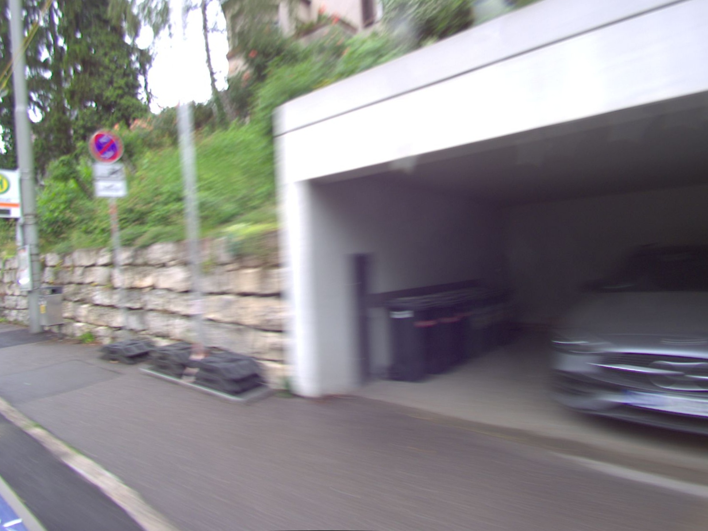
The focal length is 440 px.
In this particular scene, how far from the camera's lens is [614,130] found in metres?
4.12

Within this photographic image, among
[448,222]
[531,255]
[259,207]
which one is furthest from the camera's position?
[531,255]

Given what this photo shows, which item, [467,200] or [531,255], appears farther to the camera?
[531,255]

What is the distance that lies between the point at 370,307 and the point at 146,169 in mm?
5917

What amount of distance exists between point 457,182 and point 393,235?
1.52 meters

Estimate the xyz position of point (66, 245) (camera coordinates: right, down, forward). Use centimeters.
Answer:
(-642, -44, 950)

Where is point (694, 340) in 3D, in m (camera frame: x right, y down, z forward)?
(2.16, 0.47, 2.95)

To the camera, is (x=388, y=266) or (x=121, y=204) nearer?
(x=388, y=266)

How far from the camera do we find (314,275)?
429 cm

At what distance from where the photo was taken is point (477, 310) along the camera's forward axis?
610 centimetres

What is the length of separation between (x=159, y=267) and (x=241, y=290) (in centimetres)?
191

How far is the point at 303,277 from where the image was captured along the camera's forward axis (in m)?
4.25

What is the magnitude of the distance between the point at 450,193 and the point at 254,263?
10.9 feet

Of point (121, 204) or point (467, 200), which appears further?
point (121, 204)

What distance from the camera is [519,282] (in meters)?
8.58

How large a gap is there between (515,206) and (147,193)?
6.91 metres

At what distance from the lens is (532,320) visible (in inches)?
329

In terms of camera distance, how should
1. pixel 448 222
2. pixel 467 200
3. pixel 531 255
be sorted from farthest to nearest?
pixel 531 255
pixel 467 200
pixel 448 222

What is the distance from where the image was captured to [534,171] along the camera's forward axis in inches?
222

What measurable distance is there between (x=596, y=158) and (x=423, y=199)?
6.67 ft

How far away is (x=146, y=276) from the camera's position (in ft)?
21.5

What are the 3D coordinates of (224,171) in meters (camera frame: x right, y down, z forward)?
(-2.17, -1.53, 7.28)

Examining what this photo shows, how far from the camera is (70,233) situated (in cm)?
1052
